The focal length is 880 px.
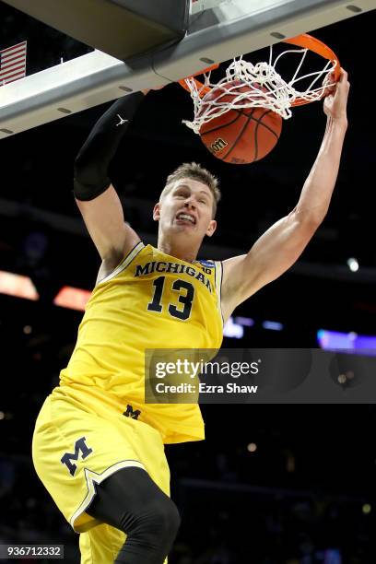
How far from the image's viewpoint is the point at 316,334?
16797mm

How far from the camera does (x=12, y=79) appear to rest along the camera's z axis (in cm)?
365

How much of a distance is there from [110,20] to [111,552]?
216 centimetres

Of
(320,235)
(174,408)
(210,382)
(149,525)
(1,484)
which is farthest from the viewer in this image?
(320,235)

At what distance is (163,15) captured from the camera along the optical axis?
3143mm

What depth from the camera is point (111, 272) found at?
166 inches

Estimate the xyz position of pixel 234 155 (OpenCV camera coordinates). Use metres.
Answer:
(0.23, -0.63, 4.38)

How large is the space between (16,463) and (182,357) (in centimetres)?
973

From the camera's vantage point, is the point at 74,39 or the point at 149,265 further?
the point at 149,265

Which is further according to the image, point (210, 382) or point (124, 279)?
point (210, 382)

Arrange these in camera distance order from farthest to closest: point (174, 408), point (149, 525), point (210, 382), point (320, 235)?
point (320, 235) → point (210, 382) → point (174, 408) → point (149, 525)

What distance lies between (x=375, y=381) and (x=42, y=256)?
6241 millimetres

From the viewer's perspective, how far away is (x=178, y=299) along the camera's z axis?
13.4 ft

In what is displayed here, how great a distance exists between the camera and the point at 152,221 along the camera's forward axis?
1544 cm

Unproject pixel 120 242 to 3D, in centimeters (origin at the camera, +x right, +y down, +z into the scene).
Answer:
(-33, -19, 422)

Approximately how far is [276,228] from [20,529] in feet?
29.7

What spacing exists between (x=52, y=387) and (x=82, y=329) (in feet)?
35.4

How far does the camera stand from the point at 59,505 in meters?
3.60

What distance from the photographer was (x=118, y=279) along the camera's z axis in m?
4.14

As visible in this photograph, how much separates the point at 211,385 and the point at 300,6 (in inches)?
190

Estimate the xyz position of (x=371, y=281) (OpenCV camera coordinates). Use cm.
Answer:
(357, -1, 1708)

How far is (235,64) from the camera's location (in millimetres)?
3988

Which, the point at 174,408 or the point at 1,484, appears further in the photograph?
the point at 1,484
